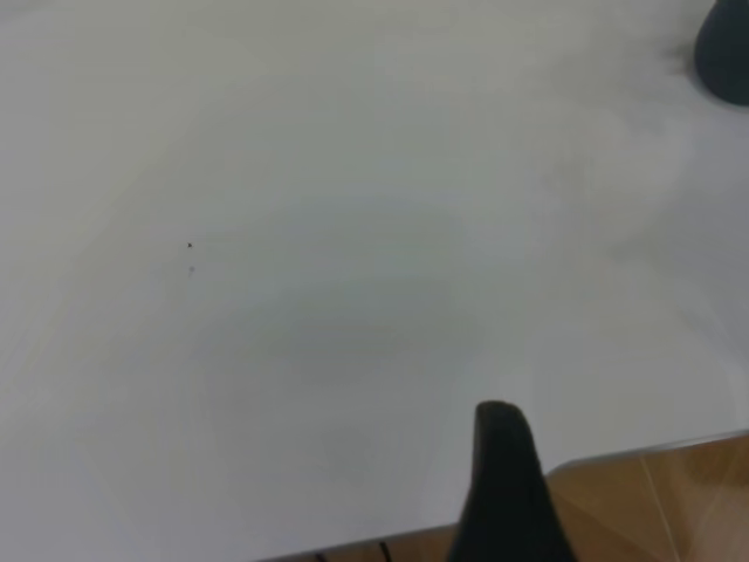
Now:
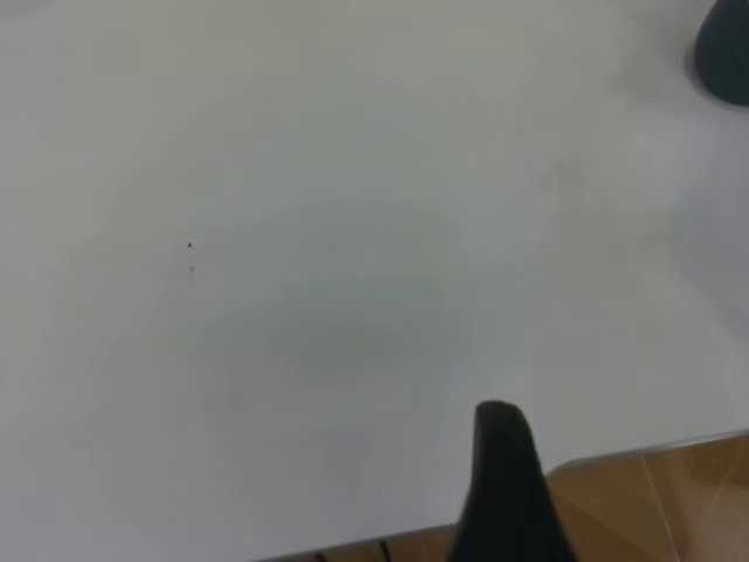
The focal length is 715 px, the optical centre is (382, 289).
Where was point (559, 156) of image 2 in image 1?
[560, 157]
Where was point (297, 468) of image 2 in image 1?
[298, 469]
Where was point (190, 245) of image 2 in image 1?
[189, 244]
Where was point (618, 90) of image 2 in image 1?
[618, 92]
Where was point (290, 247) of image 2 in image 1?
[291, 248]
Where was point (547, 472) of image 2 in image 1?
[547, 472]
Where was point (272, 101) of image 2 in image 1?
[273, 102]
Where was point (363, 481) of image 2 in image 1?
[363, 482]
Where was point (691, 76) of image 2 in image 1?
[691, 78]
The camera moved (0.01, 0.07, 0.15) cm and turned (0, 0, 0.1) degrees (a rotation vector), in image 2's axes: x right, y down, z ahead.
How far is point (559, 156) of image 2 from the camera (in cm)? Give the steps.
In image 1: (560, 157)
Lens distortion: small
Corrected for the turn = (560, 157) rotated by (0, 0, -0.1) degrees = (560, 157)
Shift in x = 560 - 559 = 1 px, too small to triangulate
Depth by eye: about 56.8 cm
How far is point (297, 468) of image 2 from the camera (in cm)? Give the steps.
In image 1: (298, 469)
Lens distortion: small
Corrected for the turn = (298, 469) rotated by (0, 0, -0.1) degrees = (298, 469)
Shift in x = 298 - 297 = 1 px, too small to triangulate
Depth by eye: about 46.4 cm
